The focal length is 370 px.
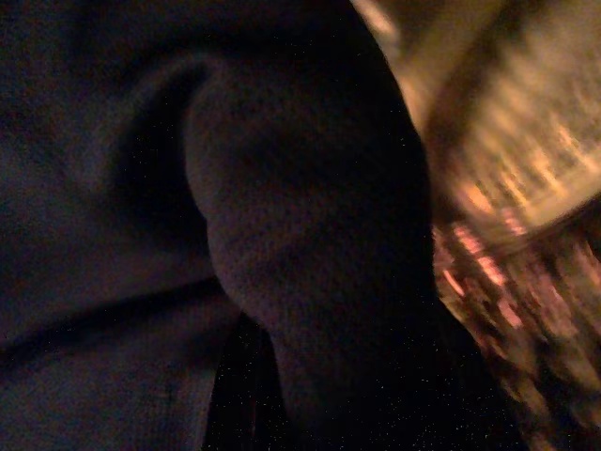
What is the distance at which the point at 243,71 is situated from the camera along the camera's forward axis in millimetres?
103

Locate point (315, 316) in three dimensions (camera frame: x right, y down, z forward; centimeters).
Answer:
(0.4, 2.3, 9.2)

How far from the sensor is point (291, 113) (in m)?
0.10

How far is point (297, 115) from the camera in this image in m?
0.10

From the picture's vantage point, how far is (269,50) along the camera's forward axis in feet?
0.34

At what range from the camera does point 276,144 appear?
0.334ft

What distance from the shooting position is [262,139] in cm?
10.3

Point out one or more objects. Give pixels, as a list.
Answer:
- perforated metal drum wall [506,216]

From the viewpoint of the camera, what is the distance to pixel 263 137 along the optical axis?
0.10 metres

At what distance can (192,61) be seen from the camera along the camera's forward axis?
10.6 cm
